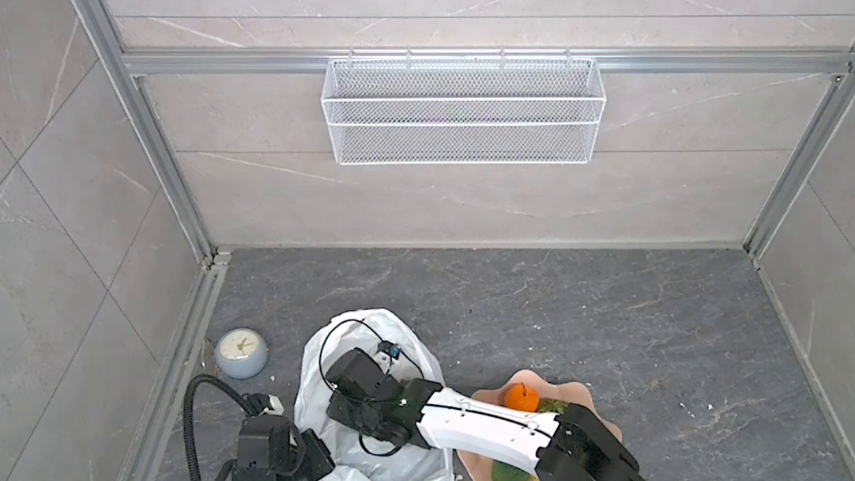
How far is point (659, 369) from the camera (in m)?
1.04
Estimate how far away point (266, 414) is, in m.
0.71
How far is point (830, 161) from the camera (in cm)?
104.2
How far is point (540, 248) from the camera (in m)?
1.24
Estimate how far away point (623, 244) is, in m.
1.25
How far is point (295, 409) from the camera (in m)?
0.85
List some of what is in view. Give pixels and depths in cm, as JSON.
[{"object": "white wire mesh basket", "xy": [539, 119], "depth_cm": 95.1}, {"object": "small white round clock", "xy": [241, 353], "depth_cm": 100.9}]
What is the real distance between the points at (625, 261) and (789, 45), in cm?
47.1
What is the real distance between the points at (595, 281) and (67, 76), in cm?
95.8
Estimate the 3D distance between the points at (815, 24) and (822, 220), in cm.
34.4
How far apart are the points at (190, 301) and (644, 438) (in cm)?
93.3
